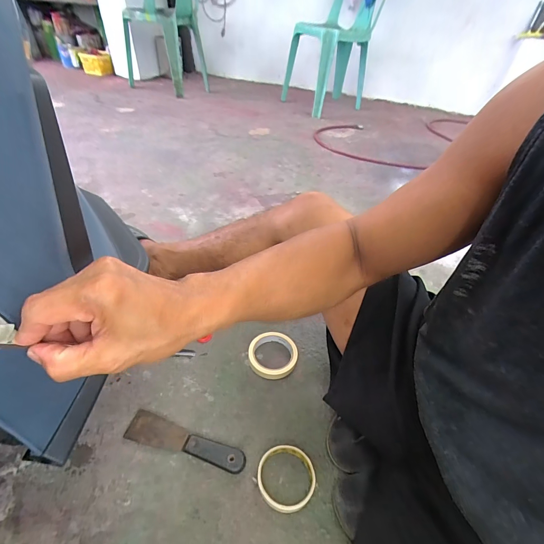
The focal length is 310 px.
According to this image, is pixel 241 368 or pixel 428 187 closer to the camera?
pixel 428 187

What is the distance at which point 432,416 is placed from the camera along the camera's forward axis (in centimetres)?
31.8

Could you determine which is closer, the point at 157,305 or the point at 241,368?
the point at 157,305

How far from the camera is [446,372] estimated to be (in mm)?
317

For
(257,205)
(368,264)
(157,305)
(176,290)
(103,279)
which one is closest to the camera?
(103,279)

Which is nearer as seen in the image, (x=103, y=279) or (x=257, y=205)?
(x=103, y=279)

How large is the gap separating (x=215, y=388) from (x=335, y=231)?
38.7 centimetres

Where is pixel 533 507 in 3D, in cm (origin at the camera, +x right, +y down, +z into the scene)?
(18.6, 16.8, 22.0)

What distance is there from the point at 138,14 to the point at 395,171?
1.681 m

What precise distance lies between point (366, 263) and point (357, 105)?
2.305m

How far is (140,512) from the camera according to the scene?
1.407ft

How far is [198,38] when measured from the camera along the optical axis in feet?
5.515

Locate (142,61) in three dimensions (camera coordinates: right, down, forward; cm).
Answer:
(-87.4, -141.8, 208.0)

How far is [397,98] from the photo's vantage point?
7.552ft

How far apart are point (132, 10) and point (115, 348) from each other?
2248 millimetres

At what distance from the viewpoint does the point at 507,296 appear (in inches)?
9.25

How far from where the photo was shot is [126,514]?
426 mm

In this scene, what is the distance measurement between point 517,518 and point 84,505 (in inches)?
20.02

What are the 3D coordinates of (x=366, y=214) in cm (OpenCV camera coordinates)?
(10.5, -6.4, 34.1)

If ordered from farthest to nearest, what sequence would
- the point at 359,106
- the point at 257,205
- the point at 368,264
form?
1. the point at 359,106
2. the point at 257,205
3. the point at 368,264

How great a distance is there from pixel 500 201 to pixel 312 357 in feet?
1.550

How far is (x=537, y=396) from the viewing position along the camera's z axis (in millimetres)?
223

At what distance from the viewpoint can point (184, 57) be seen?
2.205 metres
